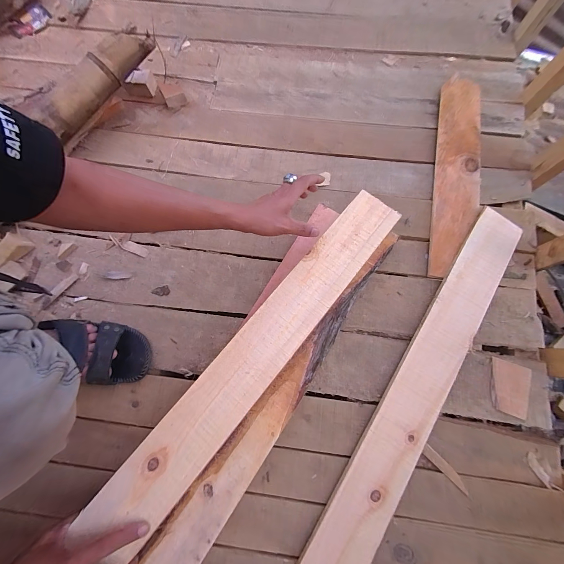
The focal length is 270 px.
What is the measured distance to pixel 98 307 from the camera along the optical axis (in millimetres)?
539

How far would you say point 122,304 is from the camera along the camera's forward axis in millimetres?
542

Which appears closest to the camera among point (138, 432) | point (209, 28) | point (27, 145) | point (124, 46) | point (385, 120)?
point (27, 145)

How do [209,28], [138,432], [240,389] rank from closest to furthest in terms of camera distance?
[240,389] < [138,432] < [209,28]

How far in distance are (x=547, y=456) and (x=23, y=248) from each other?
103.3cm

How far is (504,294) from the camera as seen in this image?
20.64 inches

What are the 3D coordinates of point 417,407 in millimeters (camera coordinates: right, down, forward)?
(226, 210, 453)

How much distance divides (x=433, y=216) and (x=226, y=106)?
54.3 cm

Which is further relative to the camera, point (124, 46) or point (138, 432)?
point (124, 46)

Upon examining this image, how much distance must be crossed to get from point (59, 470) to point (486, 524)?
2.287 feet

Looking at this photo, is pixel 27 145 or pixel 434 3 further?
pixel 434 3

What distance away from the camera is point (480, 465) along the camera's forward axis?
17.64 inches

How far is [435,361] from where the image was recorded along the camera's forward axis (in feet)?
1.545

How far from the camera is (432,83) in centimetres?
65.6

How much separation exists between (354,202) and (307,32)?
556 mm

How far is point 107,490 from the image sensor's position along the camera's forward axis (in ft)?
1.174

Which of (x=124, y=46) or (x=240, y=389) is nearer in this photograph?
(x=240, y=389)

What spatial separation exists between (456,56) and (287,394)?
896mm

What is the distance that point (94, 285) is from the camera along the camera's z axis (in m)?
0.552

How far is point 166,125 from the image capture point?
0.653m

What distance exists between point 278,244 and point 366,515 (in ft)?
1.575

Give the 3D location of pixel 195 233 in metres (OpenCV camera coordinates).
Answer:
(-0.183, -0.104, 0.579)

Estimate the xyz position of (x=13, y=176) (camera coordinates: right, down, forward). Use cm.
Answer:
(-22.8, -9.0, 23.1)
